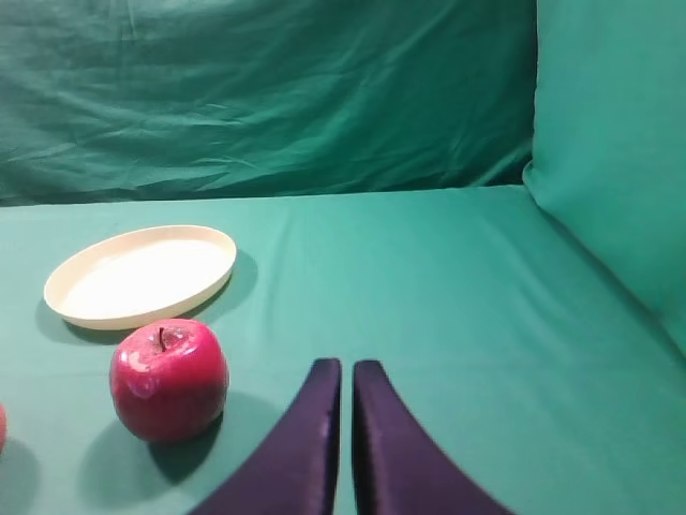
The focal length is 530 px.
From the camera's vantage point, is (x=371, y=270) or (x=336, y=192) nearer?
(x=371, y=270)

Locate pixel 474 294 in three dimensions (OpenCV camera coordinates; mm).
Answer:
(123, 42, 490)

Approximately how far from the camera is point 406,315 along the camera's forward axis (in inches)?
18.48

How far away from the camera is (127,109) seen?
2.415 feet

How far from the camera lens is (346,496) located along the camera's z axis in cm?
32.1

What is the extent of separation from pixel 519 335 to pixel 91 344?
368mm

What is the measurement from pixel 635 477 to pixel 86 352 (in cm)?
42.3

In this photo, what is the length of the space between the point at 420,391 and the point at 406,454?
1.058 feet

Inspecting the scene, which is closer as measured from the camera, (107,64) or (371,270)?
(371,270)

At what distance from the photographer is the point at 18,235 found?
687 mm

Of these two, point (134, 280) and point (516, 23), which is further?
point (516, 23)

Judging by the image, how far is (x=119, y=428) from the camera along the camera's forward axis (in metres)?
0.381

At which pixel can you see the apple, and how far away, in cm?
(168, 379), 32.8 cm

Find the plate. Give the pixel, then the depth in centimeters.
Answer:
(139,275), 56.7 centimeters

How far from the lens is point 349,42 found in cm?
67.4

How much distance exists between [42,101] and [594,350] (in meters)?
0.748

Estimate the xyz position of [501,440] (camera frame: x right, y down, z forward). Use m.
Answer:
(0.103, 0.124, 0.346)

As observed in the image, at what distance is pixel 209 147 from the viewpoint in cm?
75.1

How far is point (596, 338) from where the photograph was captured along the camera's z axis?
42.4cm
